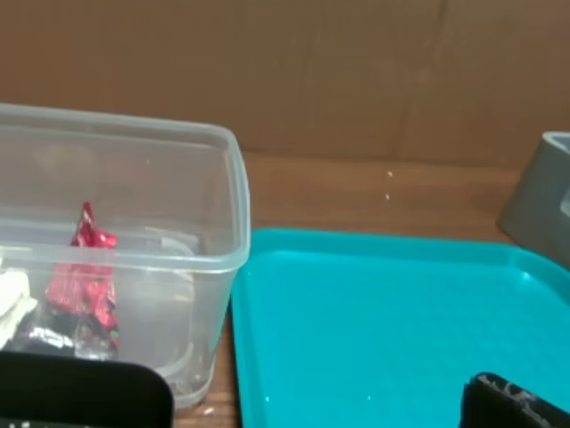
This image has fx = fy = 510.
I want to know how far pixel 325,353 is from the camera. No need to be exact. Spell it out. Thirty-five centimetres.
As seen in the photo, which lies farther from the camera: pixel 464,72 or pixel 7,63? Pixel 464,72.
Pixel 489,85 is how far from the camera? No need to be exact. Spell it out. Sixty-five centimetres.
